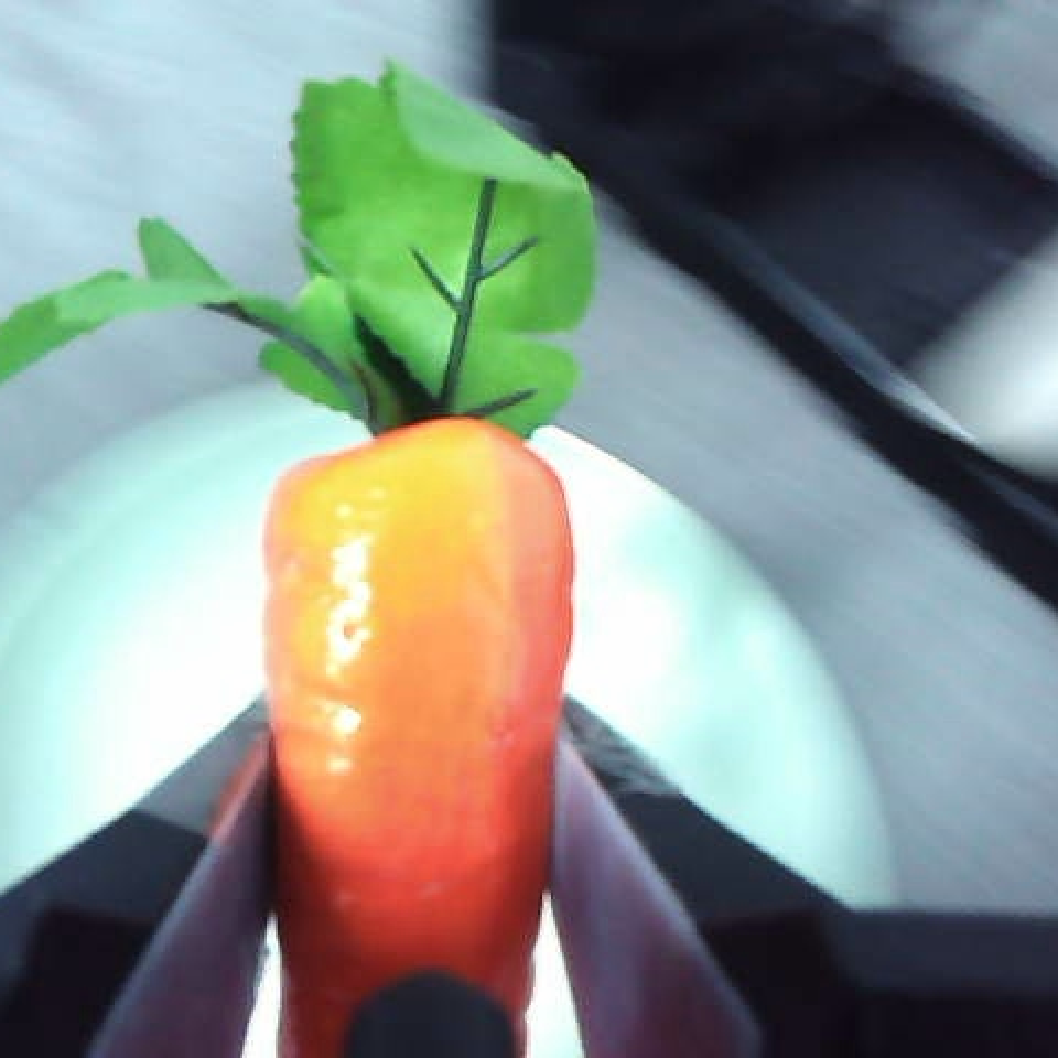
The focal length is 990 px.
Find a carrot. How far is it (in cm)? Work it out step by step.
Location: (419, 549)
Edges: (274, 738), (554, 738)
Size in pixels = 554 - 274 = 280 px
Actual size ≈ 3.3 cm
Distance = focal length × actual size / size in pixels = 990 × 3.3 / 280 = 11.7 cm
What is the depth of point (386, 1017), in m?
0.10
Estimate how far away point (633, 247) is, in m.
0.32
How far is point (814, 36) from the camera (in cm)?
31.2
